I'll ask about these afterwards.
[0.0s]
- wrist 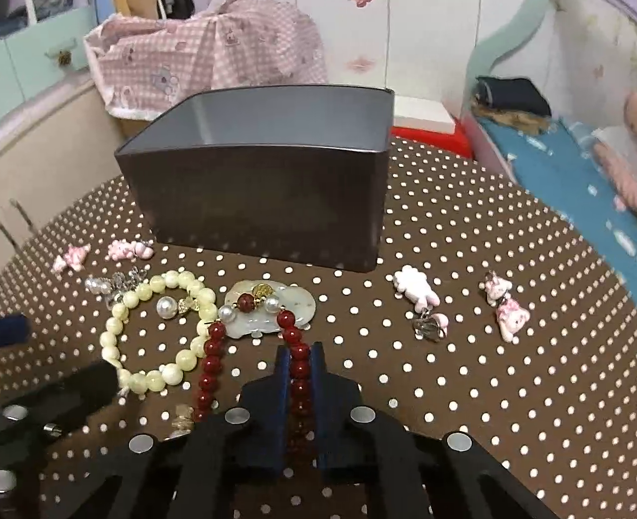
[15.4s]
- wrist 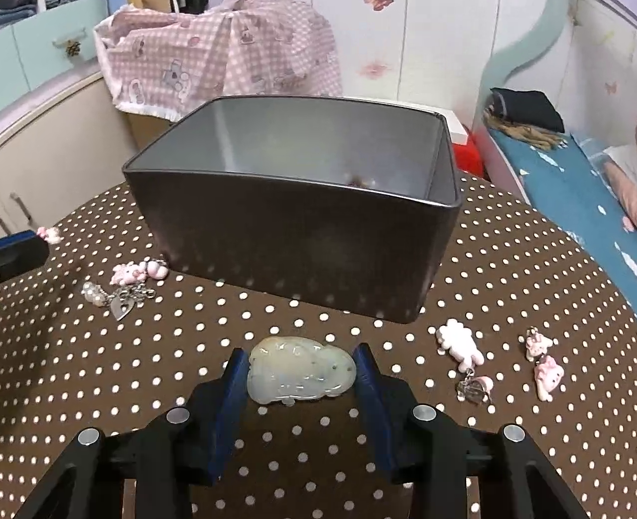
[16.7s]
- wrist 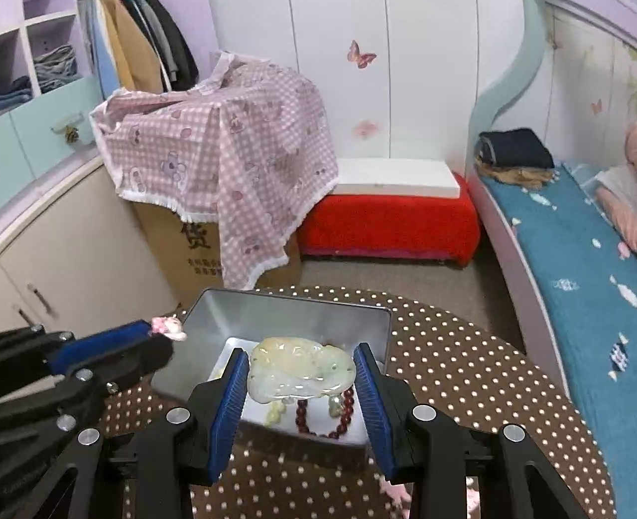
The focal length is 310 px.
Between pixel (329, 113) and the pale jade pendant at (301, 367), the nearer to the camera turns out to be the pale jade pendant at (301, 367).
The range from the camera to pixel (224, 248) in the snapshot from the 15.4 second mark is 138 millimetres.
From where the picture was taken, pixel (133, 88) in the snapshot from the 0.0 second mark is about 678 millimetres away.
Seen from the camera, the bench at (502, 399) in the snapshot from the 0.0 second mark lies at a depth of 108 millimetres.
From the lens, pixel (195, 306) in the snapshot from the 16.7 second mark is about 219 millimetres away.
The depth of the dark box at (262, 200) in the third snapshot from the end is 140 millimetres.
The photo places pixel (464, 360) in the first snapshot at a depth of 124 millimetres.
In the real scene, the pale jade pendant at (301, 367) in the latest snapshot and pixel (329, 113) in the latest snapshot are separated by 1406 millimetres, point to point.
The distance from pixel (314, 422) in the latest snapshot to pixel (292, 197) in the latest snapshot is 919 millimetres.
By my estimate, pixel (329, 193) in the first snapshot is 128 millimetres from the camera.
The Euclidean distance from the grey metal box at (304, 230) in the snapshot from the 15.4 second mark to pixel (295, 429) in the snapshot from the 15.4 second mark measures 78 millimetres.
